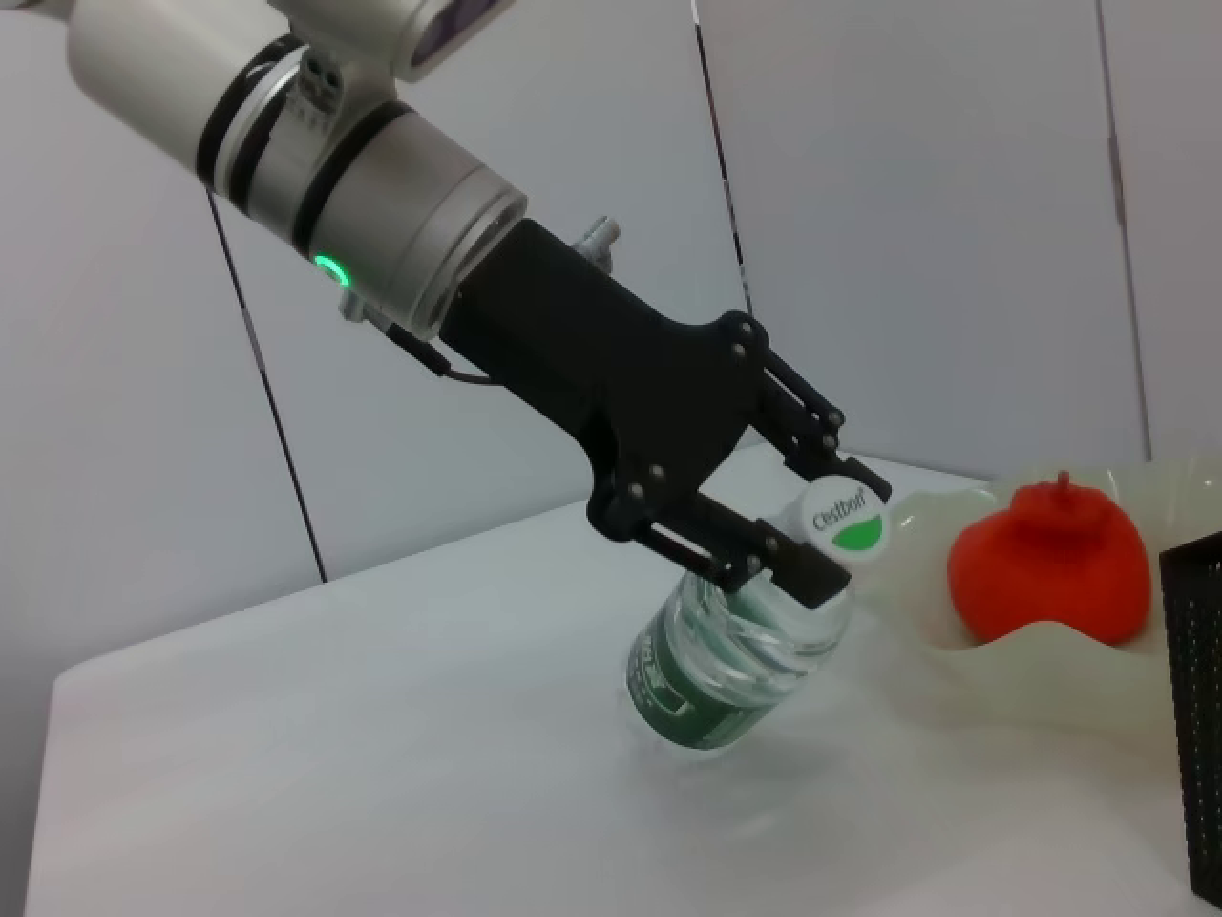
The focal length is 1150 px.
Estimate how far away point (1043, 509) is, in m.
0.517
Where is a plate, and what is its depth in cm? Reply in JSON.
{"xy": [1070, 660], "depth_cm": 47.4}
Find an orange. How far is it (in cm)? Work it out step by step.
Position in the image: (1049, 562)
Edge pixels: (1048, 620), (1050, 481)
Span in the image = sqrt((1050 - 1048)^2 + (620 - 481)^2) = 139 px
Actual span: about 6.3 cm
Distance from the camera = focal length * actual span / span in the image = 1150 * 6.3 / 139 = 52.1 cm
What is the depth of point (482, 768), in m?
0.540
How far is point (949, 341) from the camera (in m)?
0.784
